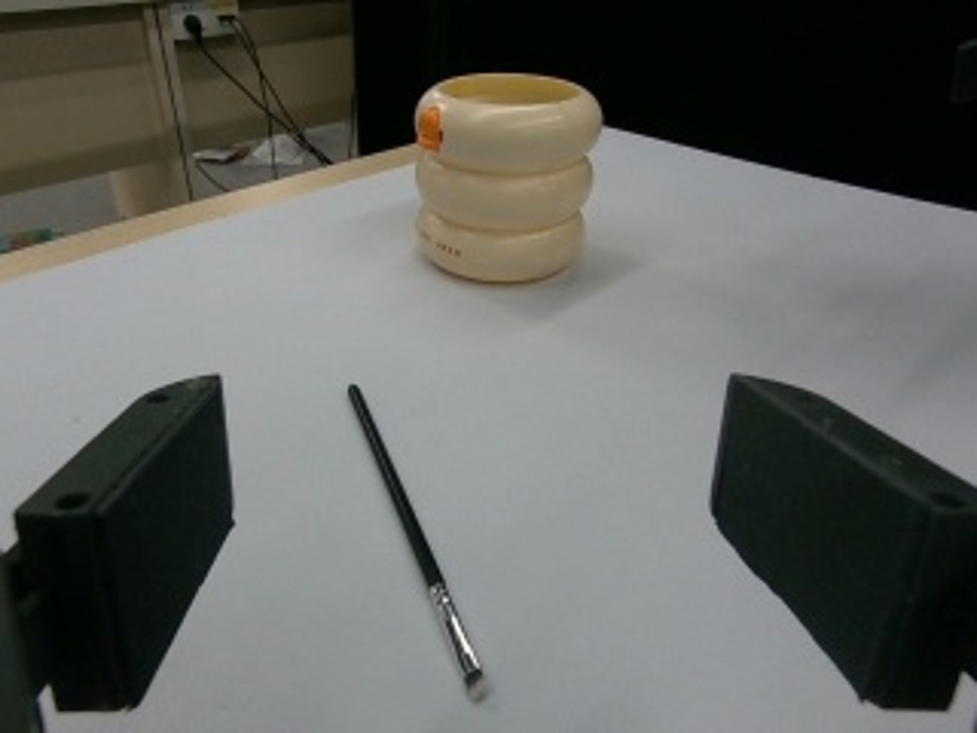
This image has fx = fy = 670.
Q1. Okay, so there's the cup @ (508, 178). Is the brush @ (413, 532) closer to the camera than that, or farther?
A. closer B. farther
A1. A

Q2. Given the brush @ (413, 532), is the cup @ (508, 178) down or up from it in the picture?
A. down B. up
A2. B

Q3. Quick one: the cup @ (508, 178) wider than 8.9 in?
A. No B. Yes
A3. A

